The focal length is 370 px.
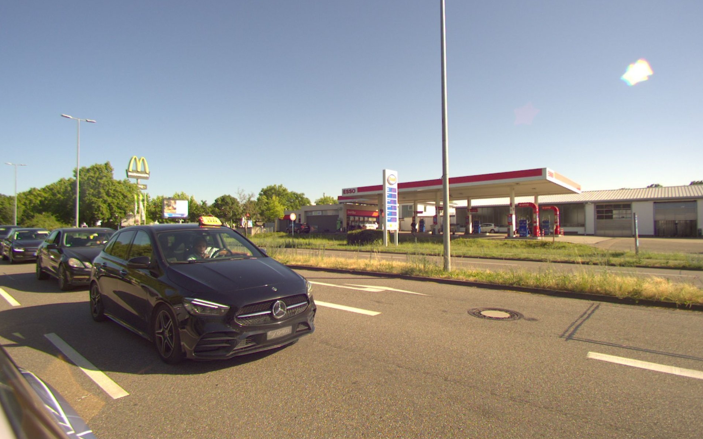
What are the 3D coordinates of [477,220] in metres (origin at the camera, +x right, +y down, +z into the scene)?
(16.04, 0.09, 47.27)

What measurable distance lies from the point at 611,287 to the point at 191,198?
240ft

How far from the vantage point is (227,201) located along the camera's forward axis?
2813 inches

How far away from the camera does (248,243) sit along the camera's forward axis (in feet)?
18.3

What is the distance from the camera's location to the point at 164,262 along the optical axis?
4.36 meters

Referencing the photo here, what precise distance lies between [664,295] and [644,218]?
48920mm

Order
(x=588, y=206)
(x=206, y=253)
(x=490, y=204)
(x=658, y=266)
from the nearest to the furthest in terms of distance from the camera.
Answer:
(x=206, y=253) → (x=658, y=266) → (x=588, y=206) → (x=490, y=204)

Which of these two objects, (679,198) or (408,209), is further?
(408,209)

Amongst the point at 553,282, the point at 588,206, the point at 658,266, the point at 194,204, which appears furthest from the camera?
the point at 194,204

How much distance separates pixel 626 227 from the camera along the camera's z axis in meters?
46.6

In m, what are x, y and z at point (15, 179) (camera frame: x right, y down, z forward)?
(-46.42, -5.35, 49.97)

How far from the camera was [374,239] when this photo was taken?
32.0 m

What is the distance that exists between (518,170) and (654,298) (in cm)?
2798

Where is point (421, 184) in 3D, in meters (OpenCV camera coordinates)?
(7.33, -3.56, 38.68)

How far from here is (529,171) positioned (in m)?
31.8

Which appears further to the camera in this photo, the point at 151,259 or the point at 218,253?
the point at 218,253

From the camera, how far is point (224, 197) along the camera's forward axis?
72697mm

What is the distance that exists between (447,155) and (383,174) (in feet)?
70.6

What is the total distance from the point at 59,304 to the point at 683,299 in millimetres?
11460

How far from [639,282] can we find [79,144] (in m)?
36.6

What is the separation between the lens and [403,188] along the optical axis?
40.0 m

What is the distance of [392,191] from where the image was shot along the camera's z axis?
31932mm

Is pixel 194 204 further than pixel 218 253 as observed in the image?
Yes
